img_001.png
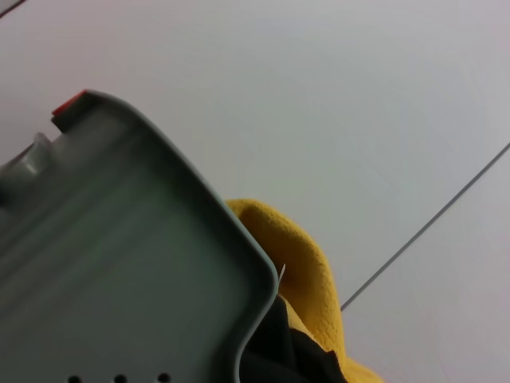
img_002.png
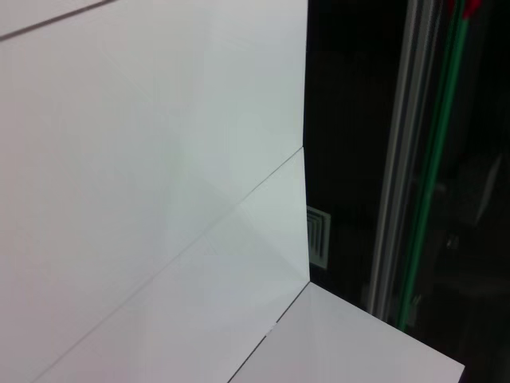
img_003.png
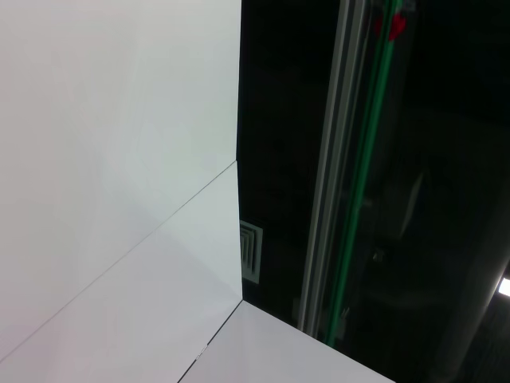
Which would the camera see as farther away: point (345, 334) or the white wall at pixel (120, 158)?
Point (345, 334).
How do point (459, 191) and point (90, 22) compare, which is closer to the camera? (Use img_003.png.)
Point (90, 22).
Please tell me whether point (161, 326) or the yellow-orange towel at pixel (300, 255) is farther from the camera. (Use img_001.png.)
The yellow-orange towel at pixel (300, 255).
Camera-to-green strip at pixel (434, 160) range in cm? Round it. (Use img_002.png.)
Approx. 256 centimeters.
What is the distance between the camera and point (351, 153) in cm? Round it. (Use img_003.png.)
Approx. 261 centimeters.
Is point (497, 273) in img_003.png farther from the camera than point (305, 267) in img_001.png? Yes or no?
Yes.
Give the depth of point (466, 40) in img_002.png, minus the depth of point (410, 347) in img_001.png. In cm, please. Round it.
170 centimeters.
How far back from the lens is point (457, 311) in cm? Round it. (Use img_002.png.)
Approx. 303 centimeters.
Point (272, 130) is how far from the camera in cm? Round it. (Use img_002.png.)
Approx. 86 centimeters.
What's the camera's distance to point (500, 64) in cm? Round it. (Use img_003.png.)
Approx. 218 centimeters.
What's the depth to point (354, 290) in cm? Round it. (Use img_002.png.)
Approx. 337 centimeters.
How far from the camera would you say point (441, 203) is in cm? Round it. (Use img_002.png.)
Approx. 273 centimeters.
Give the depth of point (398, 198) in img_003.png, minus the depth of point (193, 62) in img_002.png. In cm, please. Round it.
203 centimeters.
